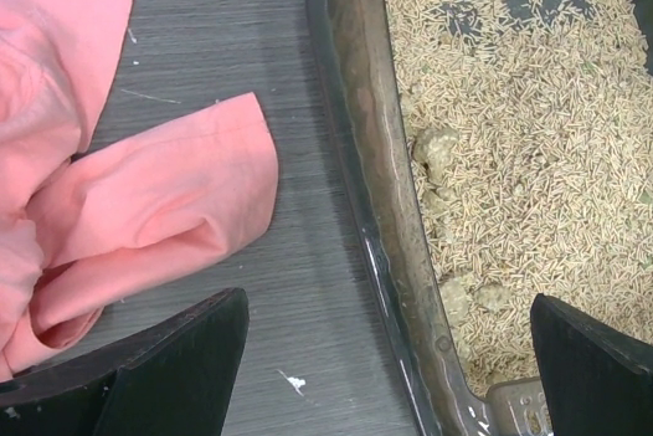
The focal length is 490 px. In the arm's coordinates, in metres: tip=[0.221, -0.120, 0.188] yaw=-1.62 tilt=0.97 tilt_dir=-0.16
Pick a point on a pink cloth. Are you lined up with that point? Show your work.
Pink cloth: at (109, 225)
Where the gripper would land if lowered straight down: (349, 292)
Gap right in the image ≈ -0.138 m
Gap up in the image ≈ 0.036 m
Image right, in the arm's axes = (cos(yaw), sin(yaw)) = (cos(-1.62), sin(-1.62)) = (-0.049, -0.999)
Image up, in the arm's axes = (-sin(yaw), cos(yaw)) = (0.999, -0.049)
Move = gap right * image right + gap up * image up = -0.138 * (-0.049, -0.999) + 0.036 * (0.999, -0.049) = (0.043, 0.136) m
Target = tip + move = (0.221, -0.120) + (0.043, 0.136) = (0.264, 0.016) m
Distance to move = sqrt(0.043^2 + 0.136^2) = 0.143 m
Lined up (within 0.02 m)? 0.143 >= 0.02, so no
